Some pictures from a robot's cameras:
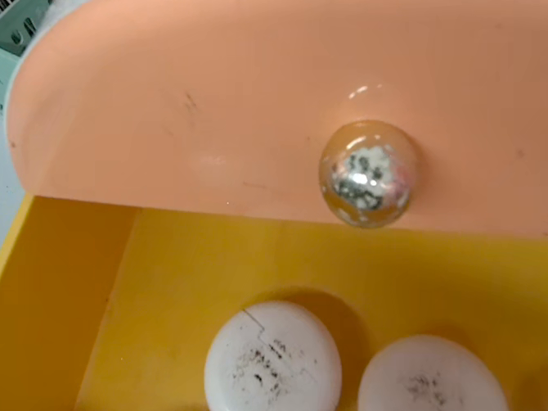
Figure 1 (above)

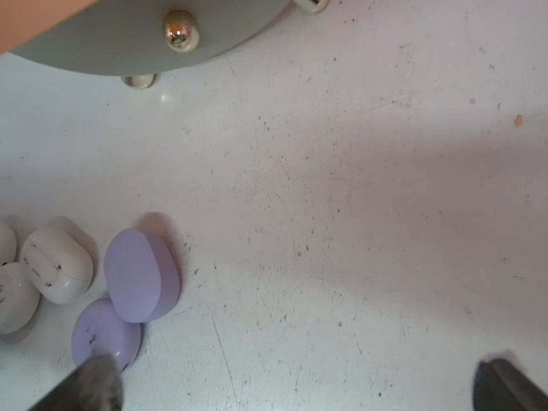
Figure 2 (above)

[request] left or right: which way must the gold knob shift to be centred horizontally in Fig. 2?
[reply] right
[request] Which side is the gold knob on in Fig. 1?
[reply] right
